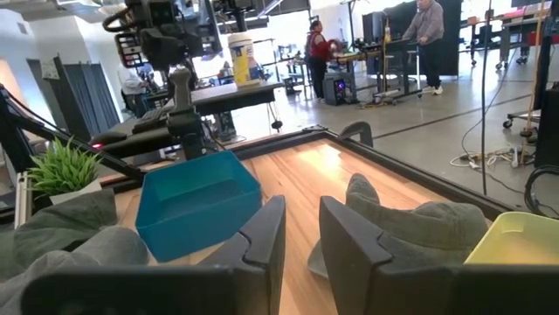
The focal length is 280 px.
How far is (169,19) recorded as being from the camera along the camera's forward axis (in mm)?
520

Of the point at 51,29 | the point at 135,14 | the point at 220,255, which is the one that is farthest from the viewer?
the point at 51,29

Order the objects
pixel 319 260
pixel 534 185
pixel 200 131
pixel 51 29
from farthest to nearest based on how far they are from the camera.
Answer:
pixel 51 29 → pixel 534 185 → pixel 200 131 → pixel 319 260

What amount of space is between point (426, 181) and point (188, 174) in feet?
1.55

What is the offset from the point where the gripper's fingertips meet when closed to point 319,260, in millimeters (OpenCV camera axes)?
(40, 107, 241)

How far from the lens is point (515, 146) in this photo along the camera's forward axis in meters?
2.47

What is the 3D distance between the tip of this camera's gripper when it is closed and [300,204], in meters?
0.39

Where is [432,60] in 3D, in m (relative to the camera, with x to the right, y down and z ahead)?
(2.320, -1.475, 4.218)

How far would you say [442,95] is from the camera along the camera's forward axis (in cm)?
453.7

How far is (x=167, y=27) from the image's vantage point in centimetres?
51.9

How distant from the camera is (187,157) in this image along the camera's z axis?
2.417ft

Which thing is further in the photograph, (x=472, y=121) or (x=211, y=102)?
(x=472, y=121)

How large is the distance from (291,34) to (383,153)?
451.8 cm

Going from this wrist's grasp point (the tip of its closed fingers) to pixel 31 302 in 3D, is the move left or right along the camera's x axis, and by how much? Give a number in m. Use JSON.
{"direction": "left", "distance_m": 0.041}

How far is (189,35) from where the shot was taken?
0.51 meters

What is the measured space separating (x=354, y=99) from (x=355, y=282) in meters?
5.08

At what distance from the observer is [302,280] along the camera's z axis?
0.33 metres

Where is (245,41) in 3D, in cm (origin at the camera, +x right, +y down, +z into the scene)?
(-13.7, -49.7, 119.6)

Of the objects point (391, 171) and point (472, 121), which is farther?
point (472, 121)

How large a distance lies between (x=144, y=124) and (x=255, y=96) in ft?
1.40

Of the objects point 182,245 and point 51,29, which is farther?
point 51,29

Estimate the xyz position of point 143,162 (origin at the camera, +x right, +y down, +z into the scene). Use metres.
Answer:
(-0.462, 0.010, 0.969)

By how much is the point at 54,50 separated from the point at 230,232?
18.359ft

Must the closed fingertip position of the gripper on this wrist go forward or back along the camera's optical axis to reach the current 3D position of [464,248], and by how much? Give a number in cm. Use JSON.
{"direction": "forward", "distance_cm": 21.3}

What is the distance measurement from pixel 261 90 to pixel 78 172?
2.342ft

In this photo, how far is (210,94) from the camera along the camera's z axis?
112.6 centimetres

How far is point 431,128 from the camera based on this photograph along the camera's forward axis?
330.6 cm
